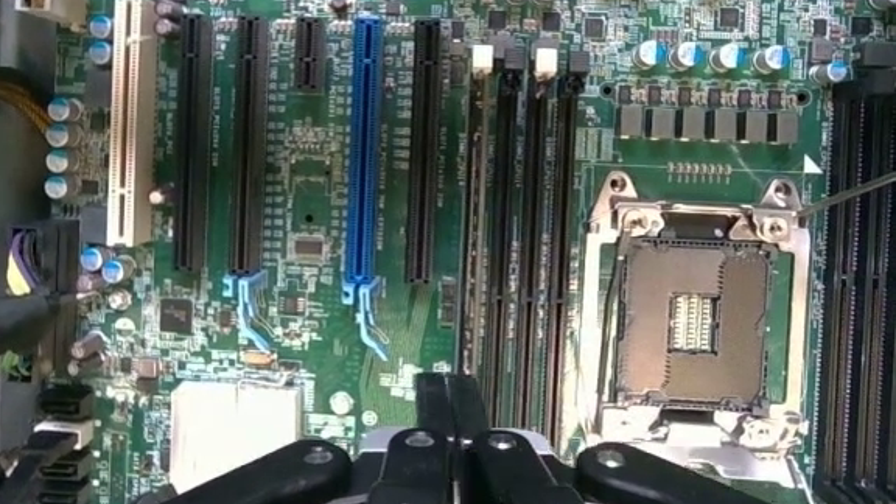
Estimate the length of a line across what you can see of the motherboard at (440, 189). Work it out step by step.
Actual size ≈ 27.2 cm
Opposite edges: (50, 195), (828, 185)
Size in pixels = √((828 − 50)² + (195 − 185)²) = 778 px
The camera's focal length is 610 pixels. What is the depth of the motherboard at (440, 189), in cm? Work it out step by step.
Depth = focal length × actual size / size in pixels = 610 × 27.2 / 778 = 21.3 cm
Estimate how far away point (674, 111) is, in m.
0.209
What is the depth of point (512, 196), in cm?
21.5
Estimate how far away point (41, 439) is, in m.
0.210
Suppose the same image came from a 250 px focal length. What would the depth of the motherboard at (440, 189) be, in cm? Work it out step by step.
Depth = focal length × actual size / size in pixels = 250 × 27.2 / 778 = 8.7 cm
